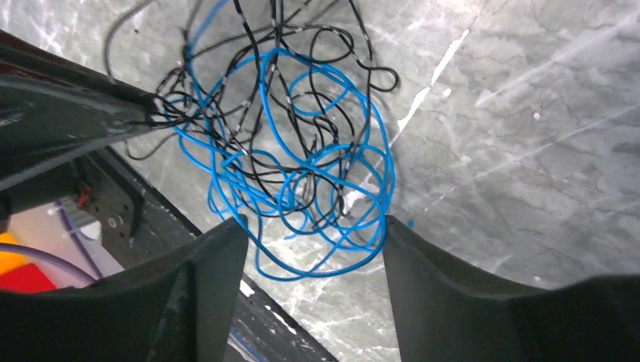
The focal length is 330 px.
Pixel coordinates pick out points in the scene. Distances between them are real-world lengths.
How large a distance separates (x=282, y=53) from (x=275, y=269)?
148 mm

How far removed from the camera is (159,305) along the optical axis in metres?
0.070

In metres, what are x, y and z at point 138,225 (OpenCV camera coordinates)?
(-0.179, 0.044, 0.310)

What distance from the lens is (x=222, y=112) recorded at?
0.207 meters

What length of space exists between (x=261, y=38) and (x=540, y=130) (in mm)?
145

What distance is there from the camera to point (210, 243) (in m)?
0.103

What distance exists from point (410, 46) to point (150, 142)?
0.717ft

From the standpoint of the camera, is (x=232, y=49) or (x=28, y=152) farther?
(x=232, y=49)

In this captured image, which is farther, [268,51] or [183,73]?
[183,73]

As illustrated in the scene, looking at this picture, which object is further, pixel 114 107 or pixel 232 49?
pixel 232 49

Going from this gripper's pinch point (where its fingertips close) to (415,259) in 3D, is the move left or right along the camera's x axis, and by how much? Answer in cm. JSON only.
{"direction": "right", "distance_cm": 3.1}

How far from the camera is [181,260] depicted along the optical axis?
8.9 centimetres

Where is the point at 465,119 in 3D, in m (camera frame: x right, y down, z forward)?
(0.062, -0.027, 0.144)

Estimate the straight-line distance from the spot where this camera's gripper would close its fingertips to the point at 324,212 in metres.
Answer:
0.050

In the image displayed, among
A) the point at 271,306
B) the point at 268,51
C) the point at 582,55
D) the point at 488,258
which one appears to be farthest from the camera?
the point at 271,306

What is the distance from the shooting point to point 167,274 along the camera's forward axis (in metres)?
0.079

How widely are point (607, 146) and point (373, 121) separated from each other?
0.095 meters

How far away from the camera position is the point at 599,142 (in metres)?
0.124

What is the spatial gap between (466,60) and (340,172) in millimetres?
82

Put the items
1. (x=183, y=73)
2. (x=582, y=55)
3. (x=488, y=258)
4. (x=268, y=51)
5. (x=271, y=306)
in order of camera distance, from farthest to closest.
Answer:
(x=271, y=306)
(x=183, y=73)
(x=268, y=51)
(x=488, y=258)
(x=582, y=55)

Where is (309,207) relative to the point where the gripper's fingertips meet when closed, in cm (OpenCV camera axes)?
(-0.4, -0.2, 5.4)

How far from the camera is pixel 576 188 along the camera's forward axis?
13.2 cm

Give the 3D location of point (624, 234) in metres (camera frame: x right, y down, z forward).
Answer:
(0.119, 0.022, 0.129)

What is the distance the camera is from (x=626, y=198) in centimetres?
12.5

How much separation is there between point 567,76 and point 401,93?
0.064m

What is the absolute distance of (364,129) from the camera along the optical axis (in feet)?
0.548

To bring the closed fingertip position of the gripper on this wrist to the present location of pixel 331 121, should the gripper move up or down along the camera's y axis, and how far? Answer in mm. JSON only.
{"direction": "up", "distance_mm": 50}
